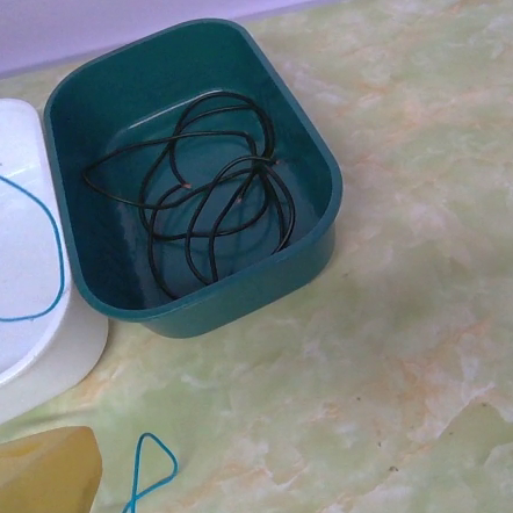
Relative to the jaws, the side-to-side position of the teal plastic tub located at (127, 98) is 16.0 centimeters to the left.
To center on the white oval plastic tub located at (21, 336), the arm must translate left.
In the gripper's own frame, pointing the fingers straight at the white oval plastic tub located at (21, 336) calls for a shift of 20.7 centimeters to the left and 10.3 centimeters down.
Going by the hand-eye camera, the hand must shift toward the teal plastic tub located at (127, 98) up.
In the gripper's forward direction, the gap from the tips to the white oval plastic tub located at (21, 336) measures 19.6 centimeters.
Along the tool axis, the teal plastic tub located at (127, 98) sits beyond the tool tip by 33.3 centimeters.
